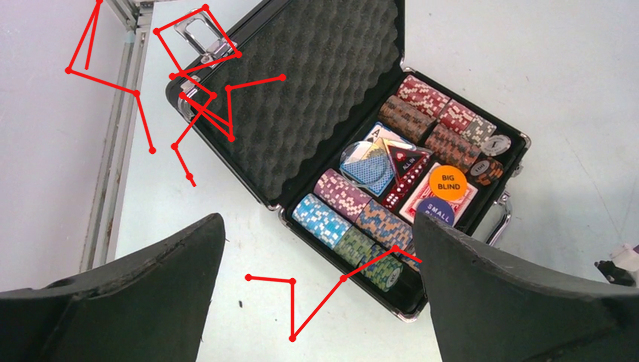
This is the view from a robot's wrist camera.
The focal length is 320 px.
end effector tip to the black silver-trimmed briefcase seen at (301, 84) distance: 23.1 centimetres
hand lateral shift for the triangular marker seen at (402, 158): right 11.2 centimetres
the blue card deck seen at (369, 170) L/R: right
